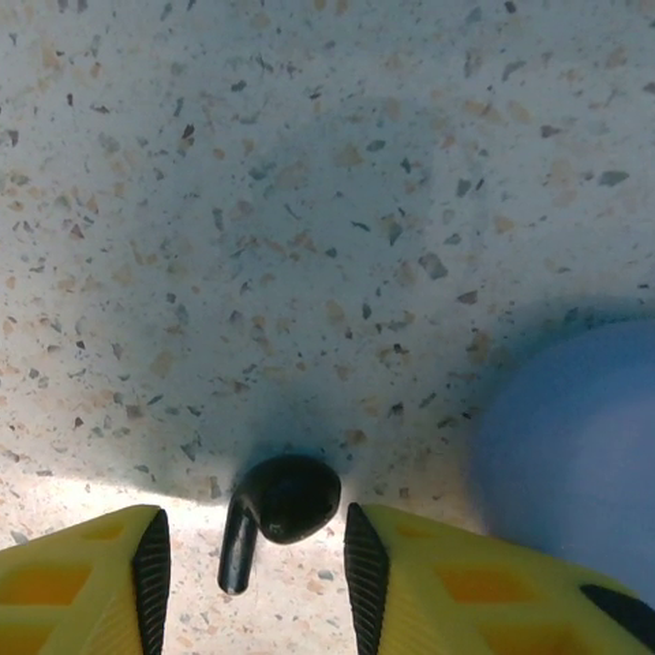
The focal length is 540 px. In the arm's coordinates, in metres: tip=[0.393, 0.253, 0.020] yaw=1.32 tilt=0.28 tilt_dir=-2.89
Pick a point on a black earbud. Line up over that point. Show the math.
Black earbud: at (288, 498)
Going straight down, the gripper lands at: (256, 531)
Gap right in the image ~ 0.006 m
Gap up in the image ~ 0.007 m
Image right, in the arm's axes = (cos(yaw), sin(yaw)) = (cos(1.32), sin(1.32)) = (0.248, 0.969)
Image up, in the arm's axes = (-sin(yaw), cos(yaw)) = (-0.969, 0.248)
Move = gap right * image right + gap up * image up = 0.006 * (0.248, 0.969) + 0.007 * (-0.969, 0.248) = (-0.005, 0.008) m
New position = tip + move = (0.393, 0.253) + (-0.005, 0.008) = (0.388, 0.261) m
Length of the move = sqrt((-0.005)**2 + 0.008**2) = 0.009 m
Already lined up (within 0.02 m)? 0.009 < 0.02, so yes
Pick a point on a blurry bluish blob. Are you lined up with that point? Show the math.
Blurry bluish blob: at (588, 464)
Going straight down, the gripper lands at: (256, 531)
Gap right in the image ~ 0.049 m
Gap up in the image ~ 0.018 m
Image right, in the arm's axes = (cos(yaw), sin(yaw)) = (cos(1.32), sin(1.32)) = (0.248, 0.969)
Image up, in the arm's axes = (-sin(yaw), cos(yaw)) = (-0.969, 0.248)
Move = gap right * image right + gap up * image up = 0.049 * (0.248, 0.969) + 0.018 * (-0.969, 0.248) = (-0.005, 0.052) m
New position = tip + move = (0.393, 0.253) + (-0.005, 0.052) = (0.388, 0.305) m
Length of the move = sqrt((-0.005)**2 + 0.052**2) = 0.052 m
Lined up (within 0.02 m)? 0.052 >= 0.02, so no
